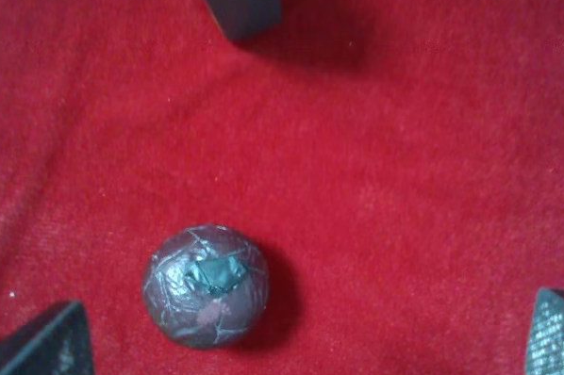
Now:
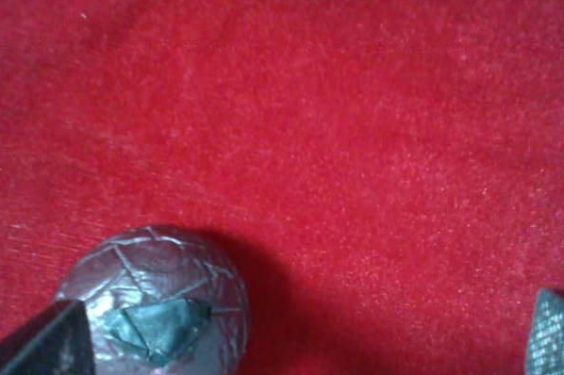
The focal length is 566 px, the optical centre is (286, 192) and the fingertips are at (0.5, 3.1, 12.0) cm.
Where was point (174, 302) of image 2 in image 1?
[227, 258]
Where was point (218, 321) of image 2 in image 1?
[251, 274]
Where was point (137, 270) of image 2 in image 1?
[204, 241]
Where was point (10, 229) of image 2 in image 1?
[107, 235]
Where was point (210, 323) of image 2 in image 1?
[247, 273]
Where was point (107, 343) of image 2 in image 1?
[185, 282]
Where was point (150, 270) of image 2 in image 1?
[211, 241]
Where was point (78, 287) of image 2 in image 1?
[168, 251]
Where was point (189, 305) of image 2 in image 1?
[235, 260]
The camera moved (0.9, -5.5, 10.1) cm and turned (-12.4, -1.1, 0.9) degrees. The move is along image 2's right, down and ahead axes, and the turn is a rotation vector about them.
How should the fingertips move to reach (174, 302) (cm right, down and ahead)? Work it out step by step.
Match in image 1: (227, 258)
Lens distortion: small
Corrected for the turn = (227, 258) rotated by (12.4, 1.1, -0.9) degrees = (238, 136)
Disparity in y = 136 - 302 = -166 px
Pixels from centre = 136 - 192 = -56 px
Depth = (focal length × move down - pixels from centre × move ahead) / disparity = (566 × (-5.5) - (-56) × 10.1) / (-166) = (-3113 - (-565.6)) / (-166) = -2547.4 / (-166) = 15.3 cm
Right of the camera = (x - centre x) × depth / focal length = (174 - 286) × 15.3 / 566 = -3.0 cm
Down from the camera = (y - centre y) × depth / focal length = (302 - 192) × 15.3 / 566 = 3.0 cm
From the fingertips = (right, down, depth) - fingertips = (-3.0, 3.0, 15.3) - (0.5, 3.1, 12.0) = (-3.5, -0.1, 3.3) cm
Between the fingers? no
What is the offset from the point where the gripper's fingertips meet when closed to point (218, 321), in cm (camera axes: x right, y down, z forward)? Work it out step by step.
Match in image 1: (251, 274)
Lens distortion: small
Corrected for the turn = (251, 274) rotated by (12.4, 1.1, -0.9) degrees = (262, 151)
Disparity in y = 151 - 321 = -170 px
Pixels from centre = 151 - 192 = -41 px
Depth = (focal length × move down - pixels from centre × move ahead) / disparity = (566 × (-5.5) - (-41) × 10.1) / (-170) = (-3113 - (-414.1)) / (-170) = -2698.9 / (-170) = 15.9 cm
Right of the camera = (x - centre x) × depth / focal length = (218 - 286) × 15.9 / 566 = -1.9 cm
Down from the camera = (y - centre y) × depth / focal length = (321 - 192) × 15.9 / 566 = 3.6 cm
From the fingertips = (right, down, depth) - fingertips = (-1.9, 3.6, 15.9) - (0.5, 3.1, 12.0) = (-2.4, 0.5, 3.9) cm
Between the fingers? no
